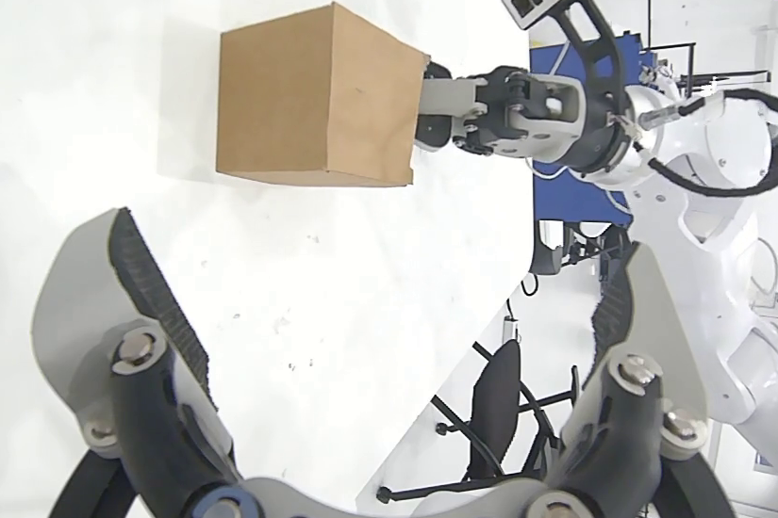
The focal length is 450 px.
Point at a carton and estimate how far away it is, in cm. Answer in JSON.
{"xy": [317, 104], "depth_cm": 21.7}
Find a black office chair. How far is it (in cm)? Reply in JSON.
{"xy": [502, 407], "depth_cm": 161.5}
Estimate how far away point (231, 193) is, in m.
0.27
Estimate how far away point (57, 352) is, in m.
0.07
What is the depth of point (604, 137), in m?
0.31
